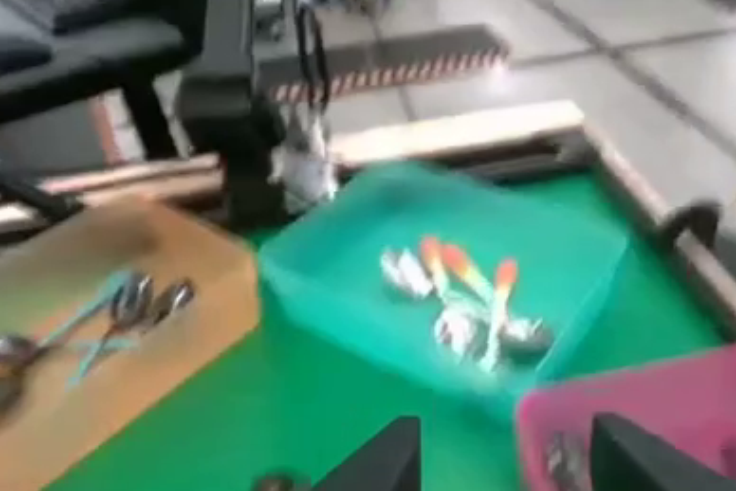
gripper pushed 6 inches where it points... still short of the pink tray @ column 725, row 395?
Yes
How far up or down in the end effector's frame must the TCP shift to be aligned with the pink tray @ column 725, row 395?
Down by 5.4 inches
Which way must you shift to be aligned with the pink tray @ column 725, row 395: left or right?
right
